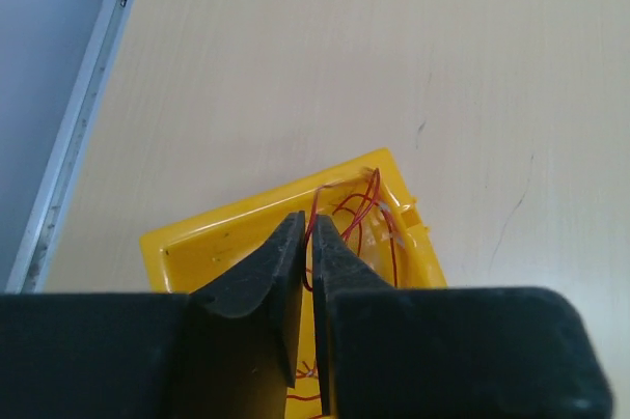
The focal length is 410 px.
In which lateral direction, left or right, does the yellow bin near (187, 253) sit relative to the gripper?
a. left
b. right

a. left

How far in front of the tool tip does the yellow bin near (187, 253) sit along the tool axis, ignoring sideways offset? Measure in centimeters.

0.9cm

